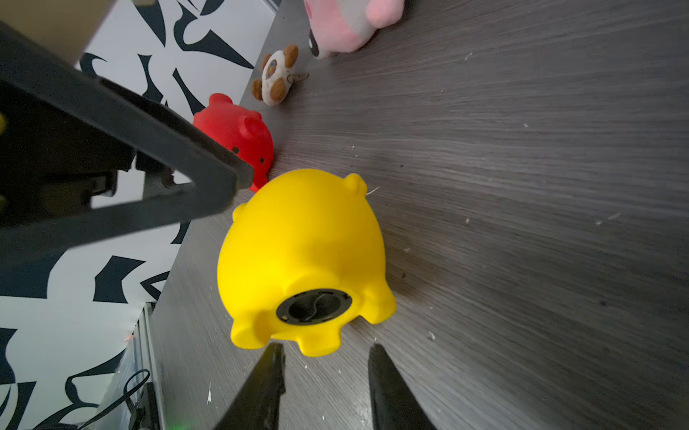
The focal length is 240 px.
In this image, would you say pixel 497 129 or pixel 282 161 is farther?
pixel 282 161

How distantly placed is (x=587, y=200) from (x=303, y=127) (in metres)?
0.286

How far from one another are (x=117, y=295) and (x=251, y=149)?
504 millimetres

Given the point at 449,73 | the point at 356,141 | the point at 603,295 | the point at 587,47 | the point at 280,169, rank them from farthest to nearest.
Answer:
1. the point at 280,169
2. the point at 356,141
3. the point at 449,73
4. the point at 587,47
5. the point at 603,295

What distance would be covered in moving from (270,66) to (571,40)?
0.338 metres

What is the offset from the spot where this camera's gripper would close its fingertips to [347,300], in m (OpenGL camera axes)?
(0.007, 0.011, -0.028)

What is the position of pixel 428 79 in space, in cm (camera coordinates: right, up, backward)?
(8.2, 11.1, -20.8)

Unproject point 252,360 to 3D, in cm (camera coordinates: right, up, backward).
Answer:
(-8.5, -14.1, -25.5)

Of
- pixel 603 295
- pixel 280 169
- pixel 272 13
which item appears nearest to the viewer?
pixel 603 295

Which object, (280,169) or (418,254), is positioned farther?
(280,169)

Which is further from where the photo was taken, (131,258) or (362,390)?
(131,258)

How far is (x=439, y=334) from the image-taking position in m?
0.146

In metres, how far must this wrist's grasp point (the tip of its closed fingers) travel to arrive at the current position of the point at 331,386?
0.114

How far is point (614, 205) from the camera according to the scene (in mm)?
112

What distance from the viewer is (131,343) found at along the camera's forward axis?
0.554 m

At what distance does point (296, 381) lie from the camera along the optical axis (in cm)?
20.9

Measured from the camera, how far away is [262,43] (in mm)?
595

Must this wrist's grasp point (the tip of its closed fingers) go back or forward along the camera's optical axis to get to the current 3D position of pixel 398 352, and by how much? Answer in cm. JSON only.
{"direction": "forward", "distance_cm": 6.4}

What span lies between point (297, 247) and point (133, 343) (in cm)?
65.8

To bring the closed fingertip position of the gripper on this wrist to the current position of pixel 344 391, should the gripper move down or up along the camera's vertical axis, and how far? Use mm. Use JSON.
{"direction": "down", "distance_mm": 69}

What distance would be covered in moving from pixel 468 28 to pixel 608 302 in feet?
0.655

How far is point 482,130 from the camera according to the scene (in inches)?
6.45

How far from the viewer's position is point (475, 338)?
0.438 ft

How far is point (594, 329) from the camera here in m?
0.106

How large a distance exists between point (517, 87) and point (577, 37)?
0.035m

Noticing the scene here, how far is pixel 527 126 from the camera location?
0.480 ft

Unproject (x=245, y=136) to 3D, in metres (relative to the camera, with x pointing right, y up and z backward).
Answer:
(-0.106, 0.090, -0.291)
